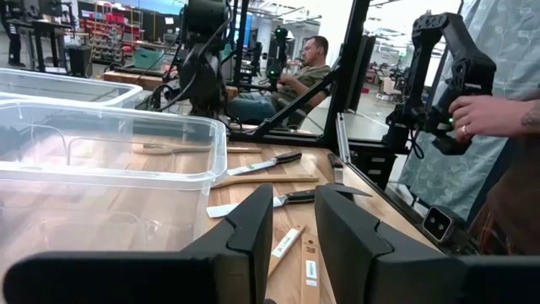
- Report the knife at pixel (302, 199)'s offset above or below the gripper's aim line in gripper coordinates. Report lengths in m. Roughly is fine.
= 0.20 down
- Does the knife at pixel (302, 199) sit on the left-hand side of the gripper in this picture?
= No.
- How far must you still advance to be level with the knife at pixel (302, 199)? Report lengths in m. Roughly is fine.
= 0.36
